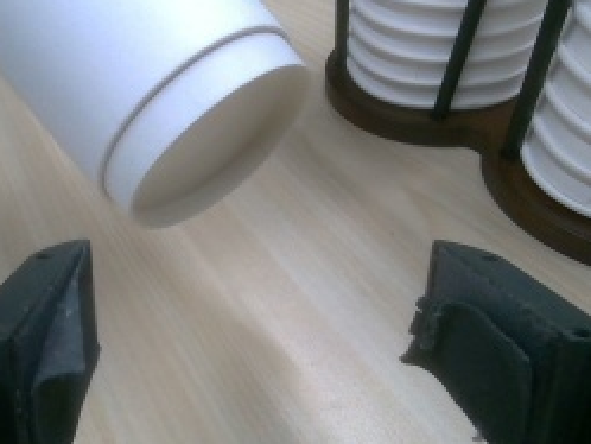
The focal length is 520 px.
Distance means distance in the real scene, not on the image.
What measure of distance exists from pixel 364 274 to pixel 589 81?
0.09m

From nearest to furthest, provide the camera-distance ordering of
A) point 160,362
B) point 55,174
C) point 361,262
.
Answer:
point 160,362
point 361,262
point 55,174

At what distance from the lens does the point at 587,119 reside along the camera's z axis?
0.608 ft

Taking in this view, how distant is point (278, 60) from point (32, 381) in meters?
0.09

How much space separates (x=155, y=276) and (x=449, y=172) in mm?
135

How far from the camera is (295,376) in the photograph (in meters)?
0.17

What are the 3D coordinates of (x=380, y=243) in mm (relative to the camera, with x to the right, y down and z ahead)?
(32, 8, 208)

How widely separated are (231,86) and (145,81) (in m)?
0.02

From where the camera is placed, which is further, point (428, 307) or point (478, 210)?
point (478, 210)

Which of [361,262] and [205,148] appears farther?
[361,262]

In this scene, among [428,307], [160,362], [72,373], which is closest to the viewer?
[72,373]

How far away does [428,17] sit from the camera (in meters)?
0.22

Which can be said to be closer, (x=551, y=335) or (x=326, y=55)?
(x=551, y=335)

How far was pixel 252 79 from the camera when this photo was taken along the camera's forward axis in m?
0.11

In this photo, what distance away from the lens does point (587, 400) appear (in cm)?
7.4

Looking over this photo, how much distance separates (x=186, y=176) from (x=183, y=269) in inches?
3.15

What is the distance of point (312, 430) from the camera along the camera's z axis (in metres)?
0.15

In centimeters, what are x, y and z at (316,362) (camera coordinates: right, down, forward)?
(0.7, 4.6, 17.1)

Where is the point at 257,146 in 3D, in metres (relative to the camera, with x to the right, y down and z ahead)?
(-0.011, -0.021, 0.142)

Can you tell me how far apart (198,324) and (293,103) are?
0.09 metres

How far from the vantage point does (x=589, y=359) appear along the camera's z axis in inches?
2.84

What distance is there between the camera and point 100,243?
0.684ft

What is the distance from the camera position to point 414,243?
0.21m
